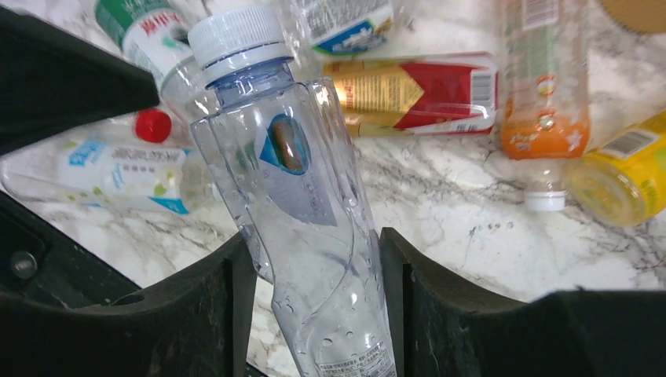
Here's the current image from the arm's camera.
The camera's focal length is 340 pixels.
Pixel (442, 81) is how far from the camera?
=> Roughly 25.9 centimeters from the viewpoint.
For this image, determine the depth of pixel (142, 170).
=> The depth is 29.3 centimeters.
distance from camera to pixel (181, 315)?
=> The depth is 7.0 centimeters.
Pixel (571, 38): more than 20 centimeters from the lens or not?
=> Yep
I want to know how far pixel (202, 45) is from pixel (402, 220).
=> Best guess: 26.1 centimeters.
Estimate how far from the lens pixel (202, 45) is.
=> It's roughly 11.4 centimeters from the lens.
